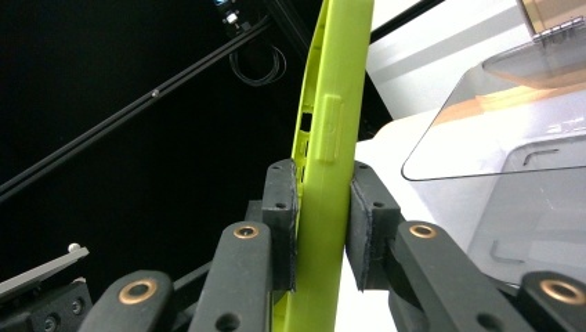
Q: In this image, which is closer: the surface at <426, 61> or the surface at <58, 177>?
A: The surface at <58, 177>.
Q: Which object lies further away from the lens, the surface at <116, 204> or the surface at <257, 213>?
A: The surface at <116, 204>.
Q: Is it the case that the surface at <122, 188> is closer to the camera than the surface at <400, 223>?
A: No.
